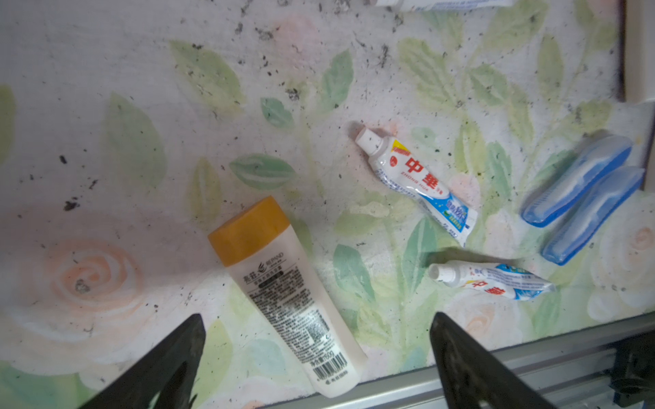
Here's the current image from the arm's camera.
Query: How far ahead, along the approach direction, is the toothpaste tube near (399, 169) from the gripper fingers, in inches? Format: JSON
Result: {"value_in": 2.8}
Query: how far up or down should you move the gripper, in its own frame, to line up on the white bottle near (258, 247), in inches? Format: JSON Positive means down.
Result: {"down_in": -0.5}
Query: Seen from my wrist camera, is the toothpaste tube near (399, 169) above or below my line, and how far, in inches? Format: JSON Use signs: + is down.
Result: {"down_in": -1.5}
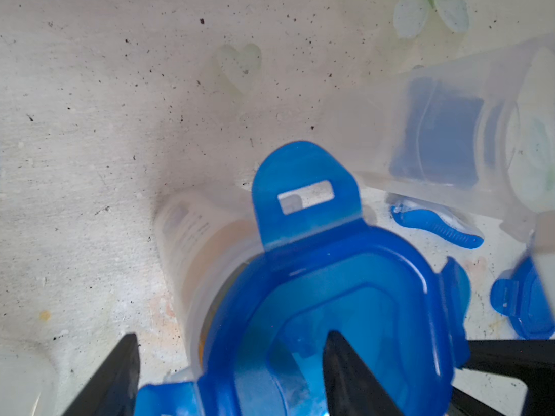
Query: How far ahead, along the approach direction, is the blue lid near (520, 300) from the gripper fingers, in inches? Format: JSON
Result: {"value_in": 7.3}
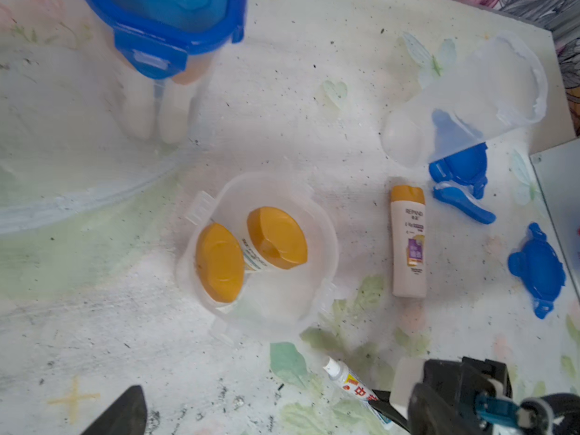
Query: How far ahead, along the approach direction, is the bottle near (407, 198) from the gripper fingers, in inches? Format: JSON
Result: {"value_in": 10.7}
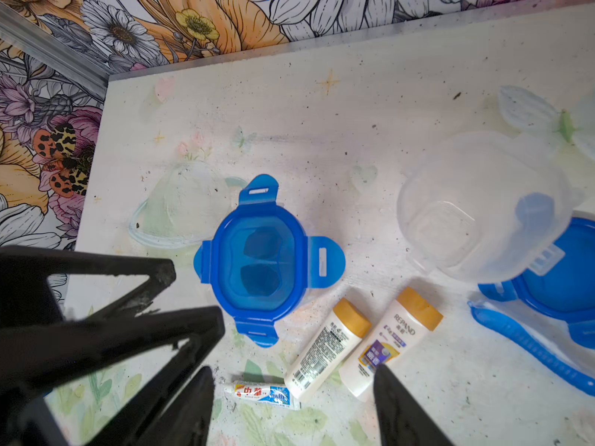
Query: How far ahead, along the approach direction, is the blue lid near (260, 264) from the gripper fingers, in inches? Format: JSON
Result: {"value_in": 4.0}
